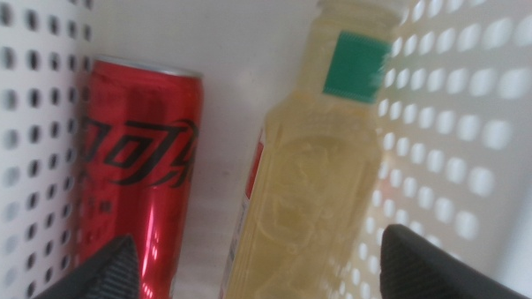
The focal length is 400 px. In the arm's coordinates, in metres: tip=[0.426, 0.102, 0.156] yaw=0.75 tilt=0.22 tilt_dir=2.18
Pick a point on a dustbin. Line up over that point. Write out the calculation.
Dustbin: pixel (20, 132)
Spot straight below the gripper: (252, 191)
Gap right in the picture: about -0.101 m
Gap up in the picture: about 0.037 m
Picture right, in the arm's axes = (cos(yaw), sin(yaw)) = (cos(0.75), sin(0.75)) = (0.732, 0.682)
Picture up, in the arm's axes = (-sin(yaw), cos(yaw)) = (-0.682, 0.732)
Move = gap right * picture right + gap up * picture up = -0.101 * (0.732, 0.682) + 0.037 * (-0.682, 0.732) = (-0.099, -0.042) m
Target = tip + move = (0.426, 0.102) + (-0.099, -0.042) = (0.327, 0.060) m
Length of the move = sqrt((-0.099)^2 + (-0.042)^2) = 0.108 m
Lined up before the move (within 0.02 m)? 0.108 >= 0.02, so no
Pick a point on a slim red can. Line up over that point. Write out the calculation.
Slim red can: pixel (139, 168)
Spot straight below the gripper: (252, 191)
Gap right in the picture: about -0.056 m
Gap up in the picture: about 0.016 m
Picture right, in the arm's axes = (cos(yaw), sin(yaw)) = (cos(0.75), sin(0.75)) = (0.732, 0.682)
Picture up, in the arm's axes = (-sin(yaw), cos(yaw)) = (-0.682, 0.732)
Move = gap right * picture right + gap up * picture up = -0.056 * (0.732, 0.682) + 0.016 * (-0.682, 0.732) = (-0.052, -0.026) m
Target = tip + move = (0.426, 0.102) + (-0.052, -0.026) = (0.374, 0.076) m
Length of the move = sqrt((-0.052)^2 + (-0.026)^2) = 0.058 m
Lined up before the move (within 0.02 m)? 0.058 >= 0.02, so no
